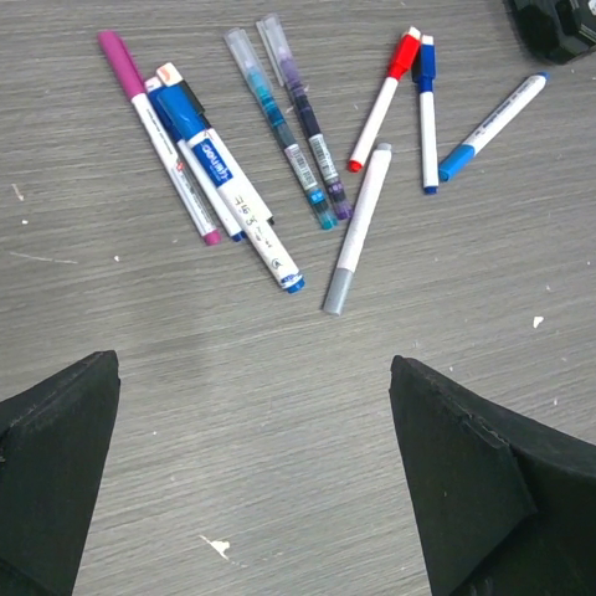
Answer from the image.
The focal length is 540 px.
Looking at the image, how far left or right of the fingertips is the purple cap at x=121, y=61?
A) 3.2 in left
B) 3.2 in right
A)
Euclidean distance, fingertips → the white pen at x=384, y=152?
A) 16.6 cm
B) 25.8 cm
B)
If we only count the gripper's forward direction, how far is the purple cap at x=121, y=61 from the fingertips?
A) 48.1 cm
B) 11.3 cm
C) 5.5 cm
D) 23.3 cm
D)
